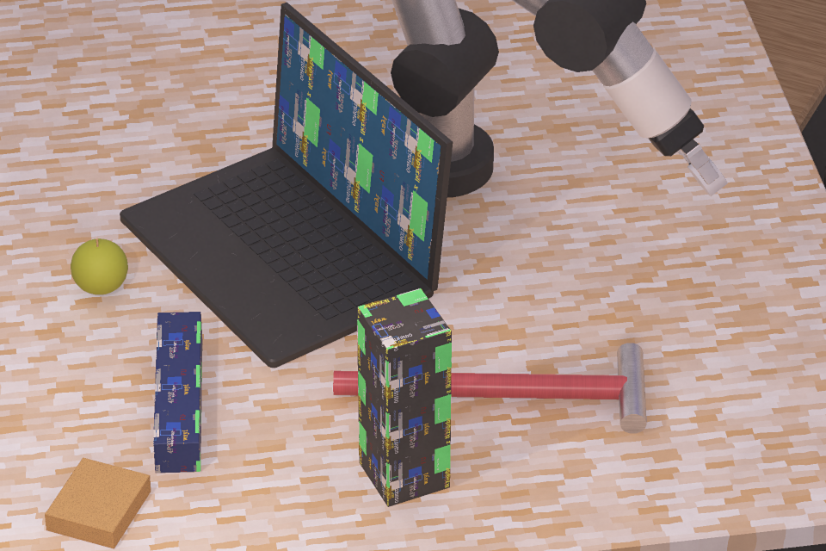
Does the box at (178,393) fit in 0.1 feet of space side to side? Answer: No.
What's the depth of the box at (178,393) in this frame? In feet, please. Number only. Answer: 10.1
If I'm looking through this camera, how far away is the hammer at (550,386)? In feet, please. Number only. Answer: 10.2
